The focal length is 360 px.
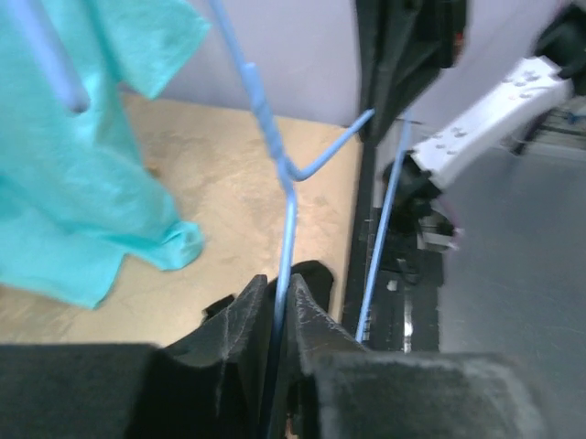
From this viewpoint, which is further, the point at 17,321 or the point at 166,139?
the point at 166,139

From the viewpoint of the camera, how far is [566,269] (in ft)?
1.990

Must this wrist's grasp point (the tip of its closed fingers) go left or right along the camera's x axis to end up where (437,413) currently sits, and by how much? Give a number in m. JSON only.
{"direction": "right", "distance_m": 0.020}

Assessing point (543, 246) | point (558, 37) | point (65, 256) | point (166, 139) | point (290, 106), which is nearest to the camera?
point (558, 37)

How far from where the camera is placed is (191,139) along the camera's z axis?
0.760m

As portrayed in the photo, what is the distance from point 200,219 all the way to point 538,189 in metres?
0.669

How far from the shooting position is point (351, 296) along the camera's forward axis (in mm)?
568

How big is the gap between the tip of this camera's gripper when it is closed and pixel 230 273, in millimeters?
446

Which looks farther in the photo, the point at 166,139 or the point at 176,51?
the point at 166,139

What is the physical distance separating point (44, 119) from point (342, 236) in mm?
464

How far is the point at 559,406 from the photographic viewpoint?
47.8 cm

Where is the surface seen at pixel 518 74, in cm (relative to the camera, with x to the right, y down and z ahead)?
(28.5, -19.1, 45.4)

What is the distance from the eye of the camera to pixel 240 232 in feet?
2.054

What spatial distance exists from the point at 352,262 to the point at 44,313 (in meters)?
0.480

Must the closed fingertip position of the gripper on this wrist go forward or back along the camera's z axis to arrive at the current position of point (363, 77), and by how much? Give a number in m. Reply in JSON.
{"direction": "forward", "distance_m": 0.083}

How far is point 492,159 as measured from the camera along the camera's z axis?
75.9 cm

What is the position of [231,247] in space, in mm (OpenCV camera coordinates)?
(-113, 42, 608)

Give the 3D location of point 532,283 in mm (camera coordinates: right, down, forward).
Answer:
(391, 102, 586)

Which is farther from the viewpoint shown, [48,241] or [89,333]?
[48,241]

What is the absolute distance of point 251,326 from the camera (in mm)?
91

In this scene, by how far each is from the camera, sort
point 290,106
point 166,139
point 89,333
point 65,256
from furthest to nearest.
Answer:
point 290,106 > point 166,139 > point 65,256 > point 89,333

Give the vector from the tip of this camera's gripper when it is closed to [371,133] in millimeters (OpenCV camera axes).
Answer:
(57, -84, 88)

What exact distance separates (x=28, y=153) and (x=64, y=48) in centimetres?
15.0

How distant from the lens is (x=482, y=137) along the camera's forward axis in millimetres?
472

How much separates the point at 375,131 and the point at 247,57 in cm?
62.1

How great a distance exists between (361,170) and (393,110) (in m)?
0.499

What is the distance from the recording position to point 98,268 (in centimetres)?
56.4
